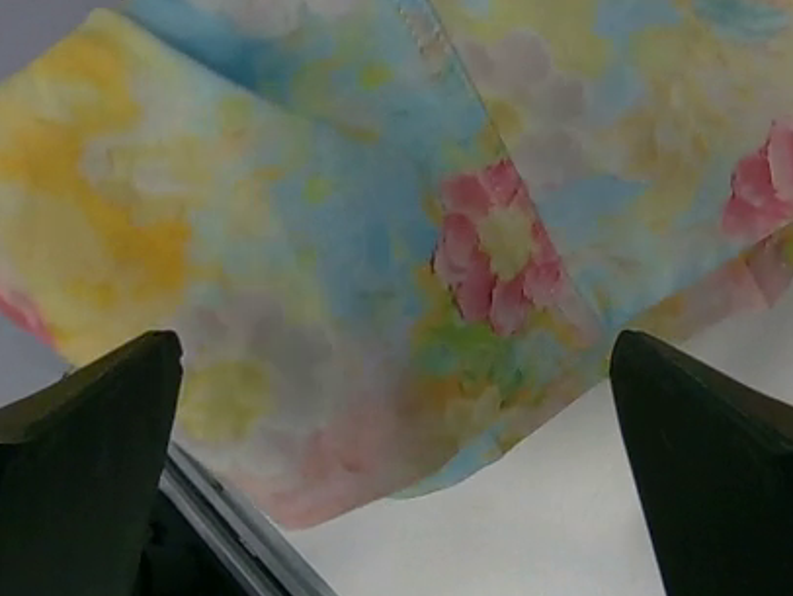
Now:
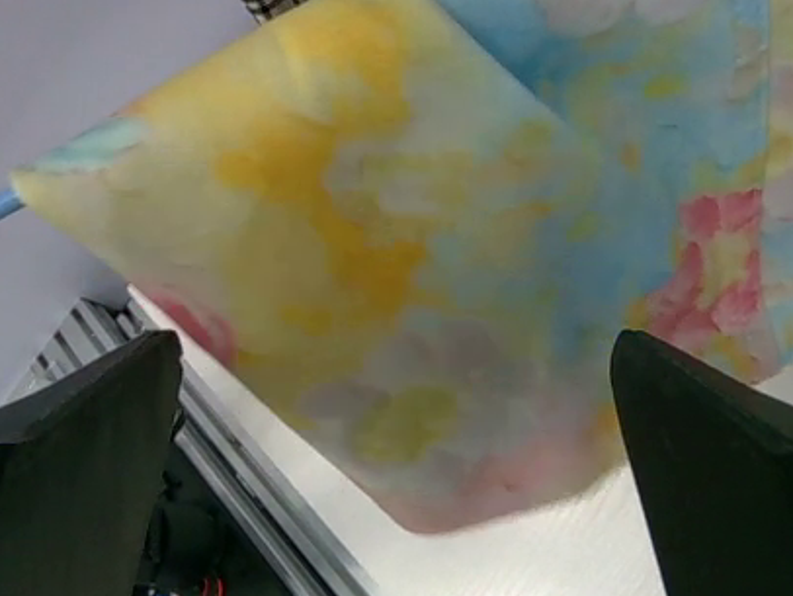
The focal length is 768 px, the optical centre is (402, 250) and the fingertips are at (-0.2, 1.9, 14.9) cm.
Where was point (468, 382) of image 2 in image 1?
[269, 354]
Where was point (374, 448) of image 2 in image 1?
[198, 424]
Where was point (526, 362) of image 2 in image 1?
[314, 328]
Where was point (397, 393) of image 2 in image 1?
[204, 368]
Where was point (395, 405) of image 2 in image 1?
[205, 380]
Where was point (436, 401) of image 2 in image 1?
[246, 376]
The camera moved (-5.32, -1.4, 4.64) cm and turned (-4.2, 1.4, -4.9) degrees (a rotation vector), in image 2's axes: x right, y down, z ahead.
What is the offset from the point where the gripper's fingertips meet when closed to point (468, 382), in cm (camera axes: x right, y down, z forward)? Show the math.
In image 1: (269, 354)
Lens distortion: small
With the camera's turn undone = (269, 354) rotated by (4.2, -1.4, 4.9) degrees = (245, 285)
Disparity in x = 245 - 468 = -223 px
Pixels from centre = 245 - 402 = -157 px
Depth = (focal length · move right - pixels from centre · move ahead) / disparity = (768 · (-5.32) - (-157) · 4.64) / (-223) = (-4085.76 - (-728.48)) / (-223) = -3357.28 / (-223) = 15.1 cm
Right of the camera = (x - centre x) · depth / focal length = (468 - 402) · 15.1 / 768 = 1.3 cm
Down from the camera = (y - centre y) · depth / focal length = (382 - 250) · 15.1 / 768 = 2.6 cm
Offset = (right, down, depth) - fingertips = (1.3, 2.6, 15.1) - (-0.2, 1.9, 14.9) = (1.5, 0.7, 0.2) cm
If I closed now, would that point be between the fingertips? yes
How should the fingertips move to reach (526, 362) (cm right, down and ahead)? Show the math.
In image 1: (314, 328)
Lens distortion: small
With the camera's turn undone = (314, 328) rotated by (4.2, -1.4, 4.9) degrees = (291, 263)
Disparity in x = 291 - 526 = -235 px
Pixels from centre = 291 - 402 = -111 px
Depth = (focal length · move right - pixels from centre · move ahead) / disparity = (768 · (-5.32) - (-111) · 4.64) / (-235) = (-4085.76 - (-515.04)) / (-235) = -3570.72 / (-235) = 15.2 cm
Right of the camera = (x - centre x) · depth / focal length = (526 - 402) · 15.2 / 768 = 2.5 cm
Down from the camera = (y - centre y) · depth / focal length = (362 - 250) · 15.2 / 768 = 2.2 cm
Offset = (right, down, depth) - fingertips = (2.5, 2.2, 15.2) - (-0.2, 1.9, 14.9) = (2.7, 0.3, 0.3) cm
If I closed now, would that point be between the fingertips? maybe
